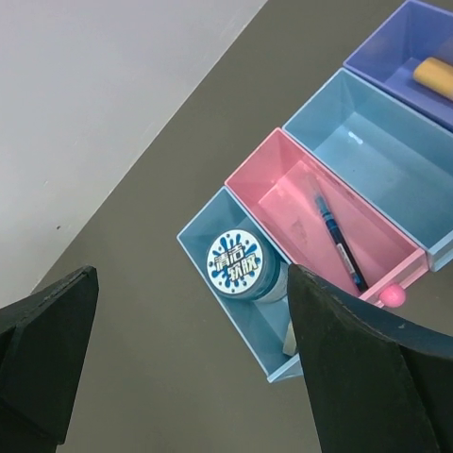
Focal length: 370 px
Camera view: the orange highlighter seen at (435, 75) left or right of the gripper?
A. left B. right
B
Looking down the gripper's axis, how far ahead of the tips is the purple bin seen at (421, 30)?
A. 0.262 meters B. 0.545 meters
A
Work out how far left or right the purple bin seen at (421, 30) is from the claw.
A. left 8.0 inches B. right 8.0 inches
B
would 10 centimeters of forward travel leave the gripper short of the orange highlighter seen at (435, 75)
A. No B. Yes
B
